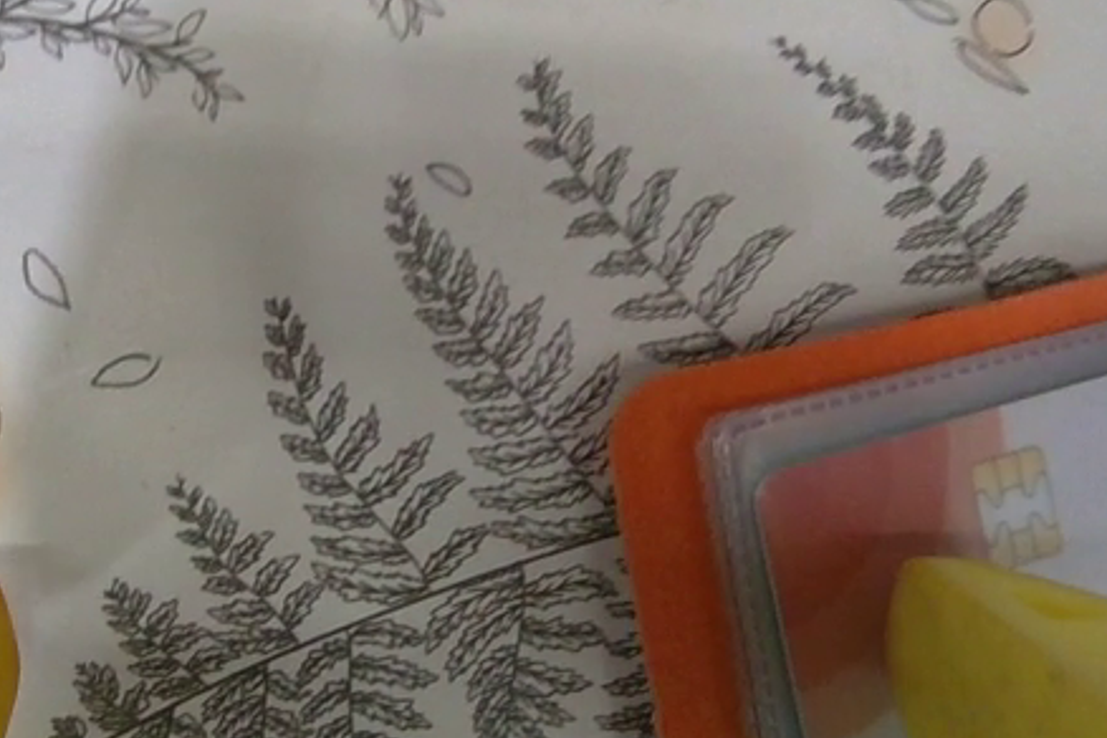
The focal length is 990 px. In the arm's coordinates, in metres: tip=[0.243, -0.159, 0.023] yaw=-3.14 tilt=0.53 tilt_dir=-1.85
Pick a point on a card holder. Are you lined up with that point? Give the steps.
Card holder: pixel (676, 534)
Where the gripper would land: (432, 586)
Offset right in the picture ≈ 0.024 m
Offset up in the picture ≈ 0.006 m
Picture right, in the arm's axes = (cos(yaw), sin(yaw)) = (cos(-3.14), sin(-3.14)) = (-1.000, -0.002)
Picture up, in the arm's axes = (-sin(yaw), cos(yaw)) = (0.002, -1.000)
Move = offset right · picture right + offset up · picture up = 0.024 · (-1.000, -0.002) + 0.006 · (0.002, -1.000) = (-0.024, -0.006) m
Target = tip + move = (0.243, -0.159) + (-0.024, -0.006) = (0.219, -0.165) m
Distance to move = √((-0.024)² + (-0.006)²) = 0.025 m
Lined up (within 0.02 m)? 0.025 ≥ 0.02, so no
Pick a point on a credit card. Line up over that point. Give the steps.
Credit card: pixel (1105, 471)
Where the gripper would land: (432, 586)
Offset right in the picture ≈ 0.072 m
Offset up in the picture ≈ 0.011 m
Picture right, in the arm's axes = (cos(yaw), sin(yaw)) = (cos(-3.14), sin(-3.14)) = (-1.000, -0.002)
Picture up, in the arm's axes = (-sin(yaw), cos(yaw)) = (0.002, -1.000)
Move = offset right · picture right + offset up · picture up = 0.072 · (-1.000, -0.002) + 0.011 · (0.002, -1.000) = (-0.072, -0.011) m
Target = tip + move = (0.243, -0.159) + (-0.072, -0.011) = (0.171, -0.170) m
Distance to move = √((-0.072)² + (-0.011)²) = 0.073 m
Lined up to begin with (within 0.02 m)? 0.073 ≥ 0.02, so no
